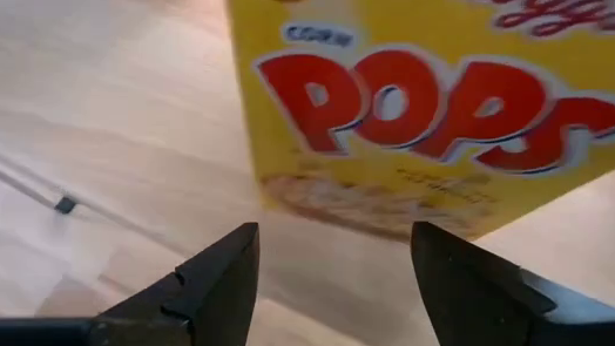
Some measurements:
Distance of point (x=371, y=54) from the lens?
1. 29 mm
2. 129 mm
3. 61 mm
3. 61 mm
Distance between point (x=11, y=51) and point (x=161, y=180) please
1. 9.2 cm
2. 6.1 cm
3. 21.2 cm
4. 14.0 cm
1. 9.2 cm
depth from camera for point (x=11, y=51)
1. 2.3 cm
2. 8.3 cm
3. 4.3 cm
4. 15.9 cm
4. 15.9 cm
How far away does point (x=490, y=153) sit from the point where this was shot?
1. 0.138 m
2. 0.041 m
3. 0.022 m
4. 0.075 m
4. 0.075 m
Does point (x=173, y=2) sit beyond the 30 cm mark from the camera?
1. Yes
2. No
2. No
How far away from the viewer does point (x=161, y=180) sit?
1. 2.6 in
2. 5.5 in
2. 5.5 in
